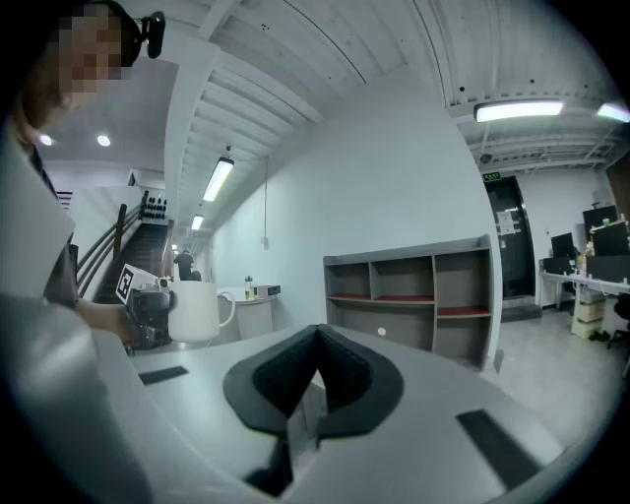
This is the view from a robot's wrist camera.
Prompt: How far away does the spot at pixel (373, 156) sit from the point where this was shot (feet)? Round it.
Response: 3

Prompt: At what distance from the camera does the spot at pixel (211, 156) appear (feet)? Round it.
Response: 5

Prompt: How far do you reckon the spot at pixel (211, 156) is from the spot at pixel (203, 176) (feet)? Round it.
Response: 2

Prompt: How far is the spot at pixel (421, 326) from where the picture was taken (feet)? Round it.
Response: 2

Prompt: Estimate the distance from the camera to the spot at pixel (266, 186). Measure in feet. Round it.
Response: 6

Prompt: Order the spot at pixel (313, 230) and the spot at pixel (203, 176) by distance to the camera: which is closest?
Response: spot at pixel (313, 230)

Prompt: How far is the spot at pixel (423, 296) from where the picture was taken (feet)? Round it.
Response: 2

